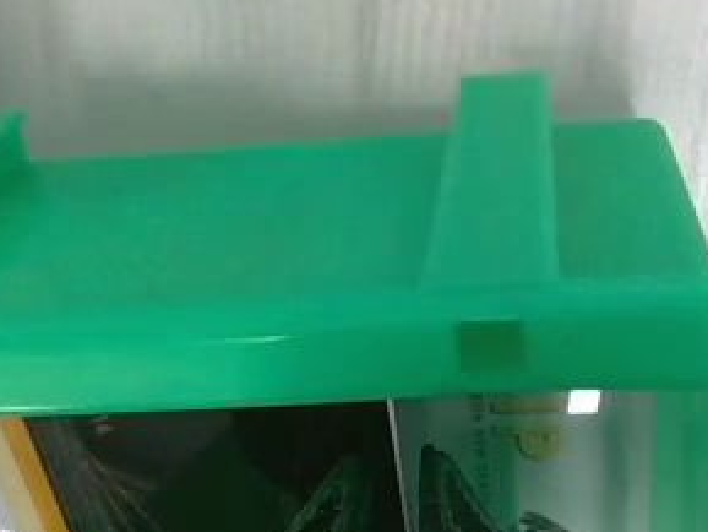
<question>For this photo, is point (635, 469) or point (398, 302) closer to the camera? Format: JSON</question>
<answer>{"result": "point (398, 302)"}</answer>
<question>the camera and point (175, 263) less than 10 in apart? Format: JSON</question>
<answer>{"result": true}</answer>
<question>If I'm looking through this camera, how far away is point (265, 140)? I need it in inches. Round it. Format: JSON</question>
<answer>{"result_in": 8}</answer>
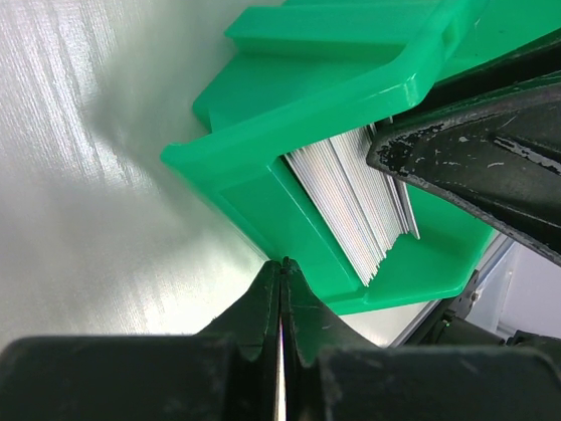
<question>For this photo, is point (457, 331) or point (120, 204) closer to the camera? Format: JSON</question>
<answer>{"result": "point (120, 204)"}</answer>
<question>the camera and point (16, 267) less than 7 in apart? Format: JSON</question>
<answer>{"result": true}</answer>
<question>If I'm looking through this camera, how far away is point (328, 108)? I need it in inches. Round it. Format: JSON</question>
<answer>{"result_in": 4}</answer>
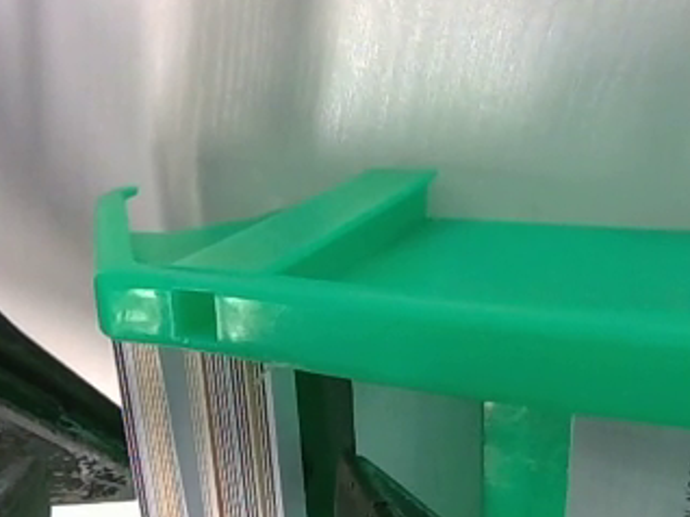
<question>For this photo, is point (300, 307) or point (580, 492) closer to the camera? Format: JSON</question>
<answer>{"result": "point (300, 307)"}</answer>
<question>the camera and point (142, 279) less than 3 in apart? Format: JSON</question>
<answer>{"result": false}</answer>
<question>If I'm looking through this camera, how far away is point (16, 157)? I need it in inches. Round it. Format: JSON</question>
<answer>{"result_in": 9}</answer>
